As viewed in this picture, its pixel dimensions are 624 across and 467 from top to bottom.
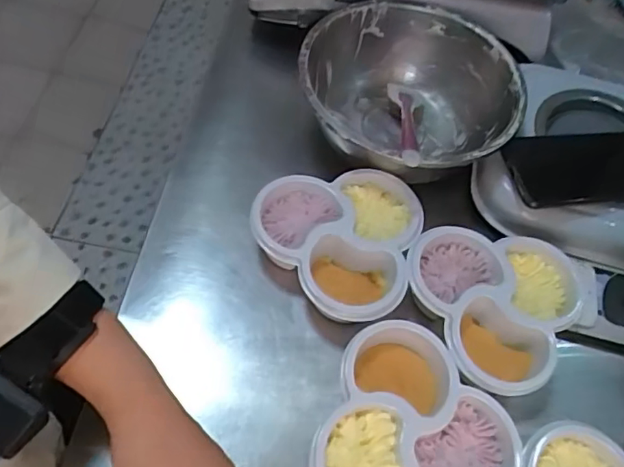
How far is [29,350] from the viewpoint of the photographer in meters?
0.31

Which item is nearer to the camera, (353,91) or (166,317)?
(166,317)

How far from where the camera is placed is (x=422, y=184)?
1.753ft

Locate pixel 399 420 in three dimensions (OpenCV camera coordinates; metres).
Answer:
(0.061, 0.129, 0.377)

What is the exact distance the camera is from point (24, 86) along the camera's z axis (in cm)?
162.7

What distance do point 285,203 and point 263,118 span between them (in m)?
0.13

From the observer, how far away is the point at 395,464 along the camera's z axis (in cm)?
36.5

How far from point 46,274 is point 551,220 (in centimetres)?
40.7

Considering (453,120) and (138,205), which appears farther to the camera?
(138,205)

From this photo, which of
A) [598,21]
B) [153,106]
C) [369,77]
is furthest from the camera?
[153,106]

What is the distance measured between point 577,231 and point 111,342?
0.40 metres

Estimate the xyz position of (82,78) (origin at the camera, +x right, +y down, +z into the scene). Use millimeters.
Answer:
(-659, -446, 1579)

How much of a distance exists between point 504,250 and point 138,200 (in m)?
1.10

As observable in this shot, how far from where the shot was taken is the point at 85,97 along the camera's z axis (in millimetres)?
1589

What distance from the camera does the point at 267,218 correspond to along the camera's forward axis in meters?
0.46

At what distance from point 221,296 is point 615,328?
33.5 cm

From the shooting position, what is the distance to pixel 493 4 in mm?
550

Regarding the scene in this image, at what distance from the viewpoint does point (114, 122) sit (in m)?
1.54

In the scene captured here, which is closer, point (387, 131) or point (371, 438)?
point (371, 438)

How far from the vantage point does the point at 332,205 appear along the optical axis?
47.0 centimetres

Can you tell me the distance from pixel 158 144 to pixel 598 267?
1241mm

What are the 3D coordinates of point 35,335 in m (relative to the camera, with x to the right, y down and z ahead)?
(-0.155, 0.057, 0.308)

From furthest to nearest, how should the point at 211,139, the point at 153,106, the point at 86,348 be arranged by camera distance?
the point at 153,106 > the point at 211,139 > the point at 86,348
